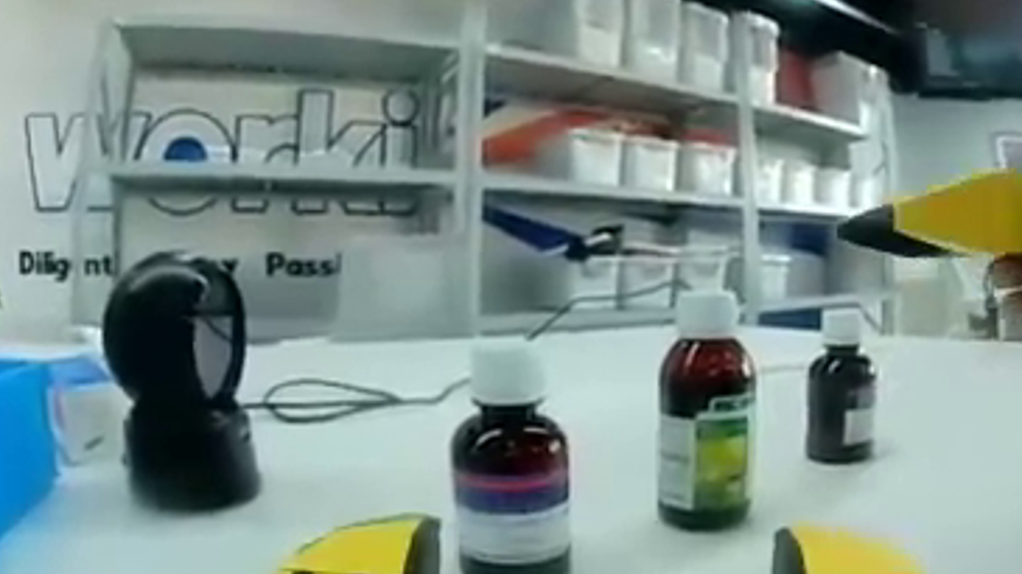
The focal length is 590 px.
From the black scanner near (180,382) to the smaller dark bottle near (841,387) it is 393 mm.
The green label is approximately 44 mm in width.
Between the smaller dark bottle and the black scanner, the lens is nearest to the black scanner.
